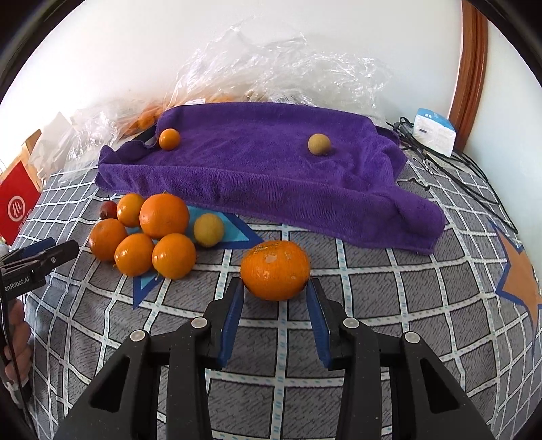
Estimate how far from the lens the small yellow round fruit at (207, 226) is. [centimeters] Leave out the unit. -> 14.7
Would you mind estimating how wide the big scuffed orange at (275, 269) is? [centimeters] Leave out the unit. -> 3.9
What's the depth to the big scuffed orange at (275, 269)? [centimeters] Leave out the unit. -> 10.5
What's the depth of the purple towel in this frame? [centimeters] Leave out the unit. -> 22.9
